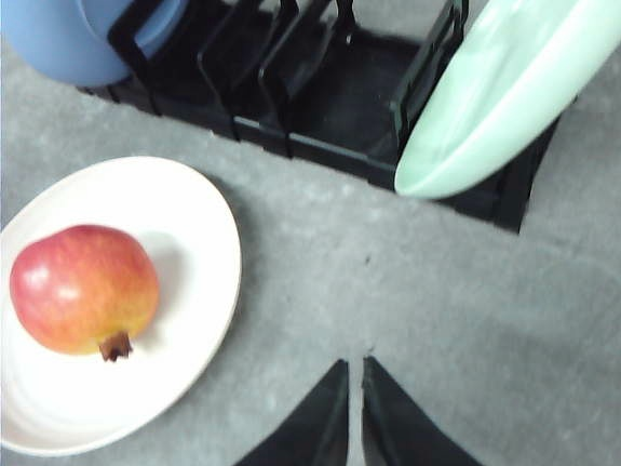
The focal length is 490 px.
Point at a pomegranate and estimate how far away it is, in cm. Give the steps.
Pixel: (82, 288)
Opposite edges: (74, 354), (94, 225)
Apparent span = √((94 − 74)² + (354 − 225)²) = 131 px
True span ≈ 7.5 cm
Depth = focal length × true span ÷ apparent span = 490 × 7.5 ÷ 131 = 28.1 cm
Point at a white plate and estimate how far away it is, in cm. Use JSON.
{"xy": [196, 216], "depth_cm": 34.5}
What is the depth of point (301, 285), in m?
0.31
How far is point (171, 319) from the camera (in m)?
0.32
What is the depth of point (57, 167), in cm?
40.9
